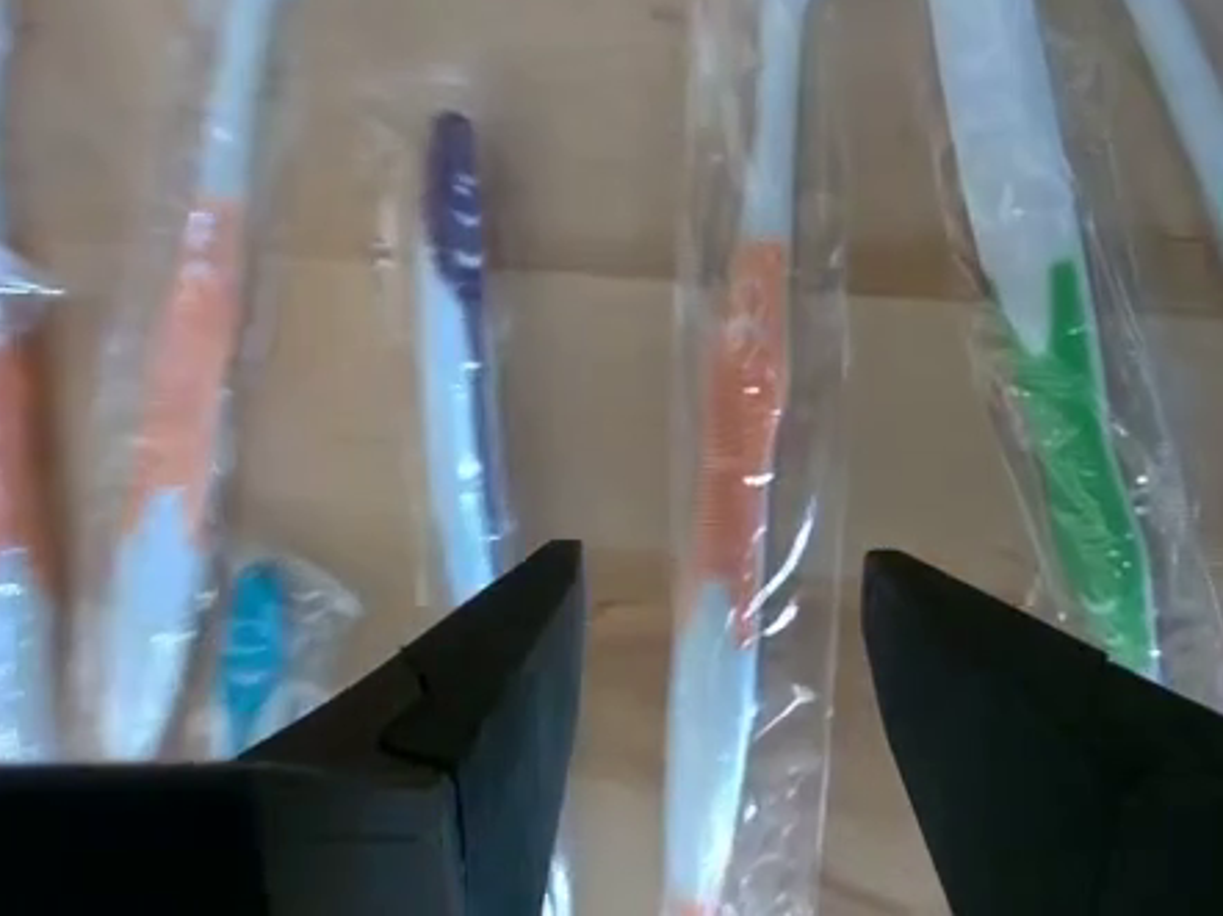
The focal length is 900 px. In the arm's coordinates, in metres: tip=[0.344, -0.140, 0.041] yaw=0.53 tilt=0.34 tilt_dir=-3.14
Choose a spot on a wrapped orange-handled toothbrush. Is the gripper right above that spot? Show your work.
Wrapped orange-handled toothbrush: at (740, 446)
Going straight down, the gripper lands at: (764, 520)
Gap right in the image ~ -0.004 m
Gap up in the image ~ 0.011 m
Image right, in the arm's axes = (cos(yaw), sin(yaw)) = (cos(0.53), sin(0.53)) = (0.863, 0.506)
Image up, in the arm's axes = (-sin(yaw), cos(yaw)) = (-0.506, 0.863)
Move = gap right * image right + gap up * image up = -0.004 * (0.863, 0.506) + 0.011 * (-0.506, 0.863) = (-0.009, 0.007) m
New position = tip + move = (0.344, -0.140) + (-0.009, 0.007) = (0.335, -0.133) m
Length of the move = sqrt((-0.009)**2 + 0.007**2) = 0.011 m
Lined up (within 0.02 m)? 0.011 < 0.02, so yes
